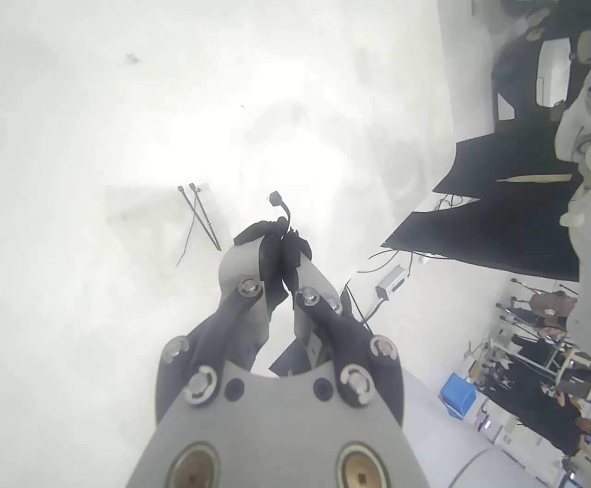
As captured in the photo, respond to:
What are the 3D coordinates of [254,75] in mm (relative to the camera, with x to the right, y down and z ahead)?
(-35, -198, 243)

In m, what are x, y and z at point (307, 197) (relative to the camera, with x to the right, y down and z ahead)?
(0.036, -0.069, 0.318)

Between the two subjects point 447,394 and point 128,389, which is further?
point 447,394

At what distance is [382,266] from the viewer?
5.091 ft

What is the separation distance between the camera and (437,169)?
1.505ft

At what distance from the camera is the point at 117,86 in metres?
0.193

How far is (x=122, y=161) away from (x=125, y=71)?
81mm

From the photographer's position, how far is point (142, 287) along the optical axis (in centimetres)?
24.1

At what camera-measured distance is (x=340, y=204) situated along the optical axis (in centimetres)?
35.4

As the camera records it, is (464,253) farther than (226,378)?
Yes

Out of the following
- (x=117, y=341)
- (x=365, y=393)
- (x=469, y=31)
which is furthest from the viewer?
(x=469, y=31)

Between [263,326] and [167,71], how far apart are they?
0.858 ft

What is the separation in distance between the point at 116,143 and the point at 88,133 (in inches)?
0.81

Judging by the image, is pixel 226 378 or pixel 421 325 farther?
pixel 421 325

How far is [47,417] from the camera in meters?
0.224

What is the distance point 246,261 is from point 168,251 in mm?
185

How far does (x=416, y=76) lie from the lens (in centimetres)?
36.3

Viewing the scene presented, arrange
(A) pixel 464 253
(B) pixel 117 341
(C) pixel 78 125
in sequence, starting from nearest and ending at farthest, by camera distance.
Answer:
(C) pixel 78 125, (B) pixel 117 341, (A) pixel 464 253

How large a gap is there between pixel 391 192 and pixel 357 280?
3.772 feet

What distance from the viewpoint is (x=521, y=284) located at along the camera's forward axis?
2786 millimetres

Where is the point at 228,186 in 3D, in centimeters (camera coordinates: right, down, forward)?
(-7.1, -7.1, 26.0)

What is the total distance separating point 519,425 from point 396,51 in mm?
5030

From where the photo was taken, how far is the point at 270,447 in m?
0.047
